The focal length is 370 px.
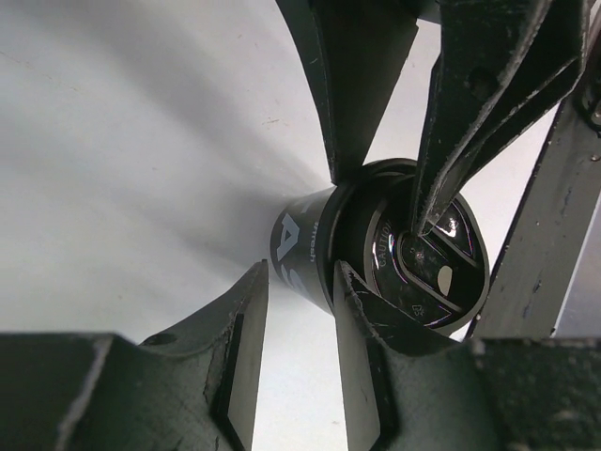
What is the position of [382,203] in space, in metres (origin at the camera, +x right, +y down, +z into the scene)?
(0.033, -0.010, 0.151)

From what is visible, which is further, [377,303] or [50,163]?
[50,163]

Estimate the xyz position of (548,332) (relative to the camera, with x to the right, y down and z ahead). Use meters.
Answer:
(0.263, 0.111, 0.390)

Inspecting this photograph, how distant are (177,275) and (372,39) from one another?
16.2cm

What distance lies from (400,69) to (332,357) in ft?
0.643

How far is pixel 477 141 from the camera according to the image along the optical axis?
121 millimetres

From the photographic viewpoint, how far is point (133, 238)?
0.206 meters

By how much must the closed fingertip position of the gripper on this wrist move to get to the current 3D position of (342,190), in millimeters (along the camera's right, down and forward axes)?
(19, -34, 10)

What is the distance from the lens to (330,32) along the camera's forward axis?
12.5cm

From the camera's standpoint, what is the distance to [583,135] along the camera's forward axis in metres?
0.423

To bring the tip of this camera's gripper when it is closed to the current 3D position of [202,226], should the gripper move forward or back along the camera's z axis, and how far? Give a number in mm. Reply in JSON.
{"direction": "forward", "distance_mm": 75}

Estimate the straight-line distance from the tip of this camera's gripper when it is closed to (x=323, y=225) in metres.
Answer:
0.024

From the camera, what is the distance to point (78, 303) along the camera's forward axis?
0.193 metres

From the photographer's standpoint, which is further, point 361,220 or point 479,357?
point 361,220

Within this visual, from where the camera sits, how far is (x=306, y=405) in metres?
0.256

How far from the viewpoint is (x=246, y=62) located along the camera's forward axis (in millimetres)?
234

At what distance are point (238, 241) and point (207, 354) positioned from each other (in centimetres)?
17.6

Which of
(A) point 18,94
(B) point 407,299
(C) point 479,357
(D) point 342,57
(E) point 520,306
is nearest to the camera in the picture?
(C) point 479,357

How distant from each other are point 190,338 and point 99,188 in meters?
0.156

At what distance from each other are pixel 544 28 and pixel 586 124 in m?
0.419

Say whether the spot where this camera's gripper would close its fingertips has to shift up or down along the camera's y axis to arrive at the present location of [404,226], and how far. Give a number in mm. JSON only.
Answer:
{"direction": "up", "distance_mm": 18}

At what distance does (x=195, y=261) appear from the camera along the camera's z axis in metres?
0.223

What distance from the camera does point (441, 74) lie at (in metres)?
0.099

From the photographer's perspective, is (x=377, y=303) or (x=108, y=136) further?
(x=108, y=136)

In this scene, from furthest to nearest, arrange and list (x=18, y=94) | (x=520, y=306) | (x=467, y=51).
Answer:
(x=520, y=306)
(x=18, y=94)
(x=467, y=51)

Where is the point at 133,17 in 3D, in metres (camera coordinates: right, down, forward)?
(-0.095, -0.118, 0.203)

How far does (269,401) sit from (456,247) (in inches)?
6.34
